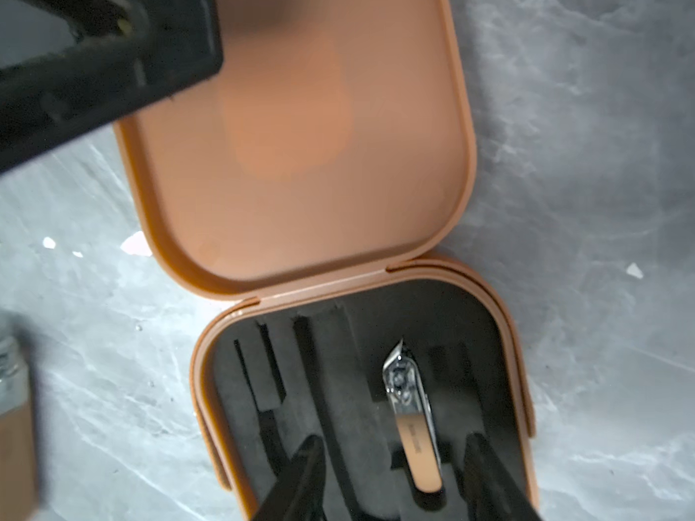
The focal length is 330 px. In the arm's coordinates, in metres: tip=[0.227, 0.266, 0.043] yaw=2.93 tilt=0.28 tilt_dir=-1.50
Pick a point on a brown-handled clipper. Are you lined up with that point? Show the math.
Brown-handled clipper: pixel (401, 371)
Where the gripper would land: (384, 418)
Offset right in the picture ≈ 0.005 m
Offset up in the picture ≈ 0.018 m
Picture right, in the arm's axes = (cos(yaw), sin(yaw)) = (cos(2.93), sin(2.93)) = (-0.978, 0.210)
Picture up, in the arm's axes = (-sin(yaw), cos(yaw)) = (-0.210, -0.978)
Move = offset right × picture right + offset up × picture up = 0.005 × (-0.978, 0.210) + 0.018 × (-0.210, -0.978) = (-0.009, -0.017) m
Goal = tip + move = (0.227, 0.266) + (-0.009, -0.017) = (0.218, 0.249) m
Length of the move = √((-0.009)² + (-0.017)²) = 0.019 m
Lined up (within 0.02 m)? 0.019 < 0.02, so yes
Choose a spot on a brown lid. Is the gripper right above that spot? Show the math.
Brown lid: pixel (302, 169)
Where the gripper would land: (384, 418)
Offset right in the picture ≈ -0.026 m
Offset up in the picture ≈ 0.075 m
Picture right, in the arm's axes = (cos(yaw), sin(yaw)) = (cos(2.93), sin(2.93)) = (-0.978, 0.210)
Picture up, in the arm's axes = (-sin(yaw), cos(yaw)) = (-0.210, -0.978)
Move = offset right × picture right + offset up × picture up = -0.026 × (-0.978, 0.210) + 0.075 × (-0.210, -0.978) = (0.010, -0.079) m
Goal = tip + move = (0.227, 0.266) + (0.010, -0.079) = (0.237, 0.187) m
Length of the move = √(0.010² + (-0.079)²) = 0.080 m
Lined up (within 0.02 m)? 0.080 ≥ 0.02, so no
